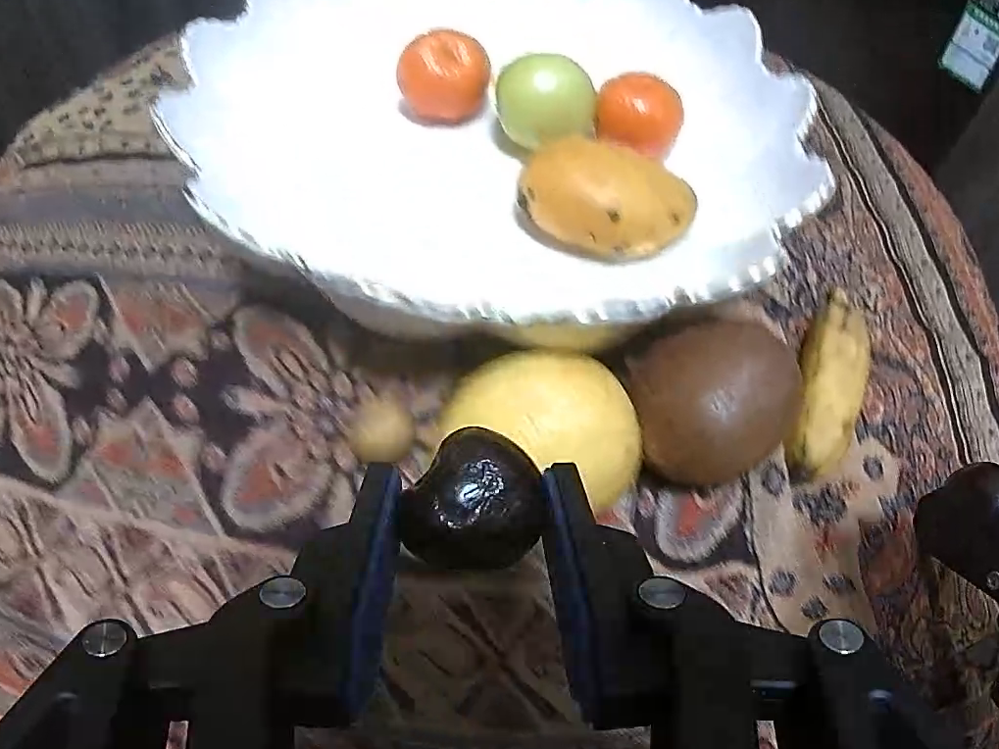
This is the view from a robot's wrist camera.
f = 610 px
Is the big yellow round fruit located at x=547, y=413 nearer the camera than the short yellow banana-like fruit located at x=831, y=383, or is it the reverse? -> The big yellow round fruit.
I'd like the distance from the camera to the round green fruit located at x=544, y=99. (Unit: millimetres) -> 251mm.
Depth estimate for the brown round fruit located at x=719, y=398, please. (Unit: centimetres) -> 17.5cm.
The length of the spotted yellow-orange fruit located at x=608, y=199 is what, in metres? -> 0.071m.
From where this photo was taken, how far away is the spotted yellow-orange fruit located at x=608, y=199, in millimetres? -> 222mm.
